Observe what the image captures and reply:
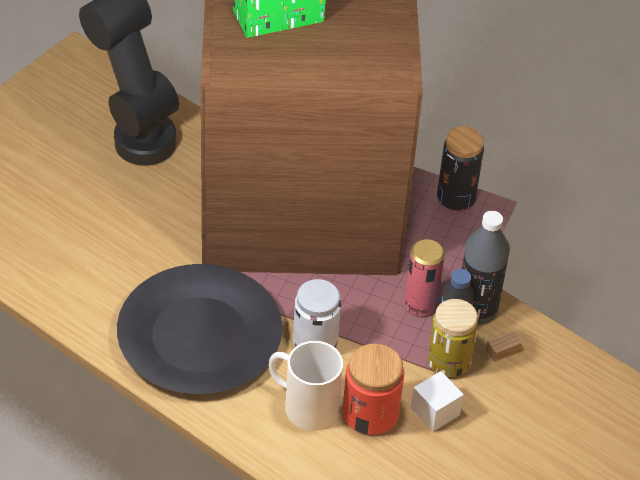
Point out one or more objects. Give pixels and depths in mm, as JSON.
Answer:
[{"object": "bottle", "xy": [487, 265], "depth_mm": 2686}, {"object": "plate", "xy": [199, 328], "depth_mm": 2759}]

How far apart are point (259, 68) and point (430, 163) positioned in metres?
1.586

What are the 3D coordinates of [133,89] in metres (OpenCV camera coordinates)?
(-0.308, -0.248, 2.902)

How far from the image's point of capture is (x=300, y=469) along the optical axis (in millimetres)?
2603

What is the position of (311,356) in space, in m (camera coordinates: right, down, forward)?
(-0.013, 0.175, 2.640)

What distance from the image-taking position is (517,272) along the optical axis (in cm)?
390.4

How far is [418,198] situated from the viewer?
9.738 ft

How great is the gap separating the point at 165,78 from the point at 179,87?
4.300 ft

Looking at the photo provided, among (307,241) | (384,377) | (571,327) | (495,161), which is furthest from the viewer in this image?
(495,161)

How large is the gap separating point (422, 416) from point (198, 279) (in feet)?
1.413

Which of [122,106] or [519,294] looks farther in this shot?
[519,294]

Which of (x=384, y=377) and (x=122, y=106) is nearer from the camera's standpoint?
(x=384, y=377)

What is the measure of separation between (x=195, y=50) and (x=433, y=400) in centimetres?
190.0

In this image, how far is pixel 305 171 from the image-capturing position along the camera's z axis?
266.7cm

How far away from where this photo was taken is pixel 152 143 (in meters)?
2.980

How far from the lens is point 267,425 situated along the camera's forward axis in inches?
104.42

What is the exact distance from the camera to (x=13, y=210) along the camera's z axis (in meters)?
2.913

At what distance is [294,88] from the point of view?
2.542 meters
